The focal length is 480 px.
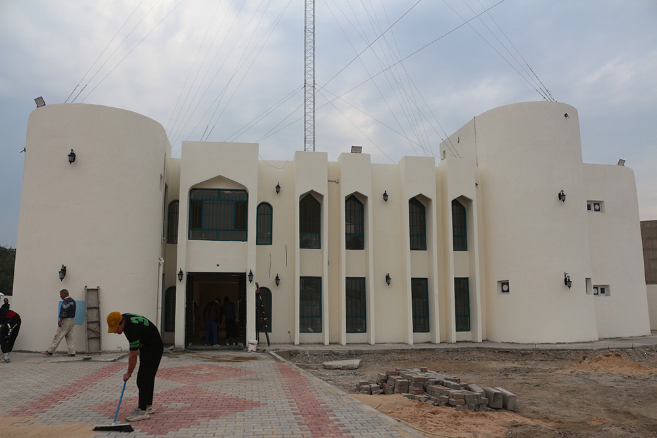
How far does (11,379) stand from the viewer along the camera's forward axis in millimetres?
9844

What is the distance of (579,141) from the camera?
63.8ft

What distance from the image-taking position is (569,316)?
17.9 metres

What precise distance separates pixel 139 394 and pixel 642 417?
8166mm

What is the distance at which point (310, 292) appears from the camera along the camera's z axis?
58.9 feet

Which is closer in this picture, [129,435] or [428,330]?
[129,435]

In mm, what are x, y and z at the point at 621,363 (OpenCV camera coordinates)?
(8057, 3970, 13273)

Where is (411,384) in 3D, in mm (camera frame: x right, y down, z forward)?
(1660, 3301, 9633)

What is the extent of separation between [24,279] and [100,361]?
3.84m

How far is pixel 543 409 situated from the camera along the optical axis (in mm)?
8820

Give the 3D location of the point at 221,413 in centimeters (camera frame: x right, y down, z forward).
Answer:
(-158, 289, 715)

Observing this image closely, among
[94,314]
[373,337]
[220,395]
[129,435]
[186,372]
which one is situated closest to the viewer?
[129,435]

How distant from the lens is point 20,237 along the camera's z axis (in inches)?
570

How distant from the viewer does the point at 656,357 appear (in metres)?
16.4

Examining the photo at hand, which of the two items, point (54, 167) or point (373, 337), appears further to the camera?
point (373, 337)

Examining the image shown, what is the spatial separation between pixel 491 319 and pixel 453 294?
2.03 metres

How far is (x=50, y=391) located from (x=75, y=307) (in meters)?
5.38

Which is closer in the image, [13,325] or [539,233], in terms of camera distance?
[13,325]

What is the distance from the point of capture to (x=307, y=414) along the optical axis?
7160 mm

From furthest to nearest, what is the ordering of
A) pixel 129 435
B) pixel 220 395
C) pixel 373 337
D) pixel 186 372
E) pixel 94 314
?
1. pixel 373 337
2. pixel 94 314
3. pixel 186 372
4. pixel 220 395
5. pixel 129 435

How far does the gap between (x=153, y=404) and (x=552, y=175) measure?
16480mm

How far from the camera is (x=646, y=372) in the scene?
41.8 ft

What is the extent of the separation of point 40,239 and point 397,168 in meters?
12.6
